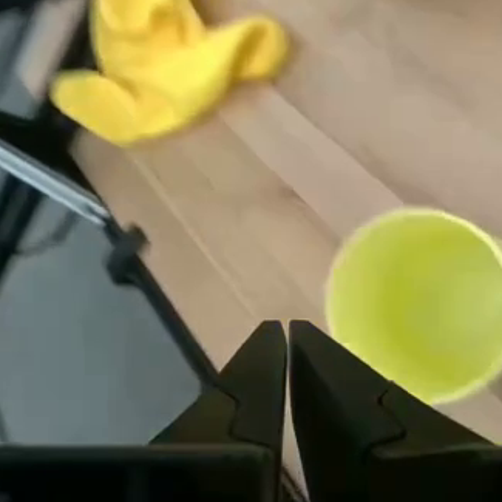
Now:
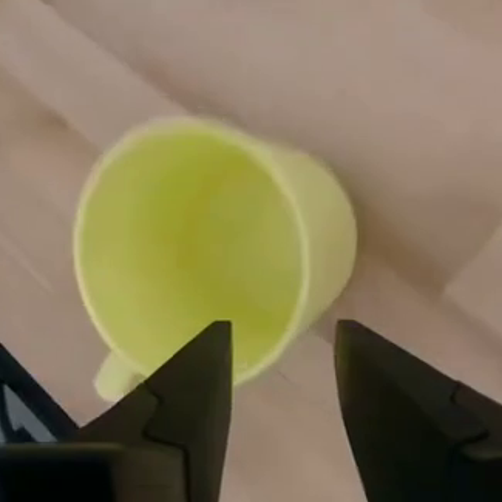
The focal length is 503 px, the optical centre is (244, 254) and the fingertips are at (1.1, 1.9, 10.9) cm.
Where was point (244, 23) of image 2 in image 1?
[460, 137]
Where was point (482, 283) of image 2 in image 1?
out of view
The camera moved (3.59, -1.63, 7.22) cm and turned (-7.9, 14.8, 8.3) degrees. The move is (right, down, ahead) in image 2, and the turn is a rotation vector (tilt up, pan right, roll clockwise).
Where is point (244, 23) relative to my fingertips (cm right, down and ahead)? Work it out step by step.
In image 1: (460, 137)
Lens distortion: small
With the camera's turn undone = (460, 137) rotated by (7.9, -14.8, -8.3) degrees = (302, 51)
Shift in x = 302 - 244 = 58 px
Pixels from centre = 302 - 244 = 58 px
Depth = (focal length * move right - pixels from centre * move ahead) / shift = (503 * 3.59 - 58 * 7.22) / 58 = (1805.77 - 418.76) / 58 = 1387.01 / 58 = 23.9 cm
Right of the camera = (x - centre x) * depth / focal length = (244 - 244) * 23.9 / 503 = 0.0 cm
Down from the camera = (y - centre y) * depth / focal length = (23 - 254) * 23.9 / 503 = -11.0 cm
Offset = (right, down, depth) - fingertips = (0.0, -11.0, 23.9) - (1.1, 1.9, 10.9) = (-1.1, -12.9, 13.0) cm
Would closing now pinch that exact spot? no
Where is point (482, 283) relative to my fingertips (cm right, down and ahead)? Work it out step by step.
In image 1: out of view, so can't triangulate
Estimated depth: about 20.5 cm
Right of the camera = (x - centre x) * depth / focal length = (482 - 244) * 20.5 / 503 = 9.7 cm
Down from the camera = (y - centre y) * depth / focal length = (283 - 254) * 20.5 / 503 = 1.2 cm
Offset = (right, down, depth) - fingertips = (9.7, 1.2, 20.5) - (1.1, 1.9, 10.9) = (8.6, -0.7, 9.6) cm
Would closing now pinch that exact spot? no
